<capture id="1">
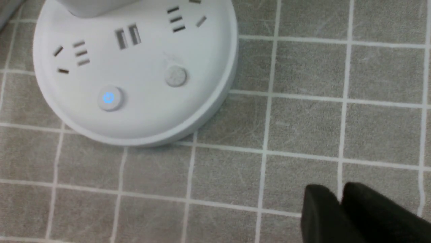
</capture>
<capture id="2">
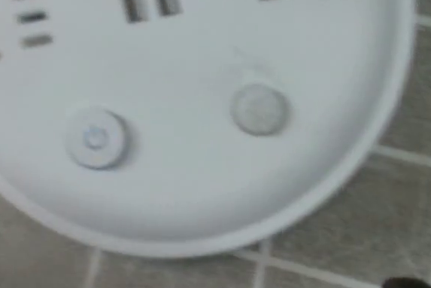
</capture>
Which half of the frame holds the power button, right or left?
left
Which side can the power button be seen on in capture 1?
left
